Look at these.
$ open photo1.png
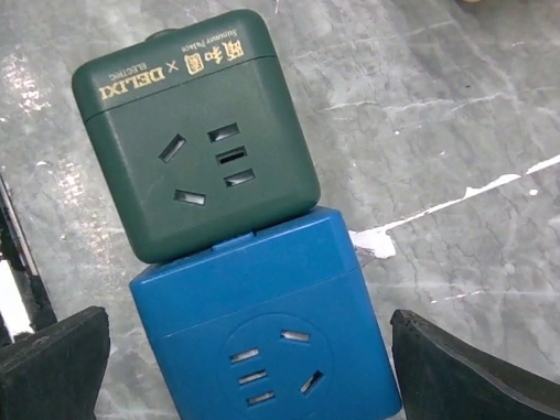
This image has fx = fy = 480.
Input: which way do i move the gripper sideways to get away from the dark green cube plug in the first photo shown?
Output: right
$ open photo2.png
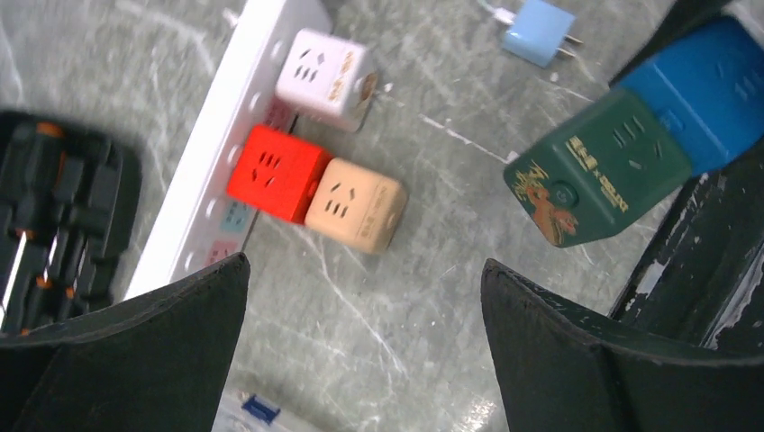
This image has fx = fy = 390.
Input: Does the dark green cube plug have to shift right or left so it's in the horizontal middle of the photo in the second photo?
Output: left
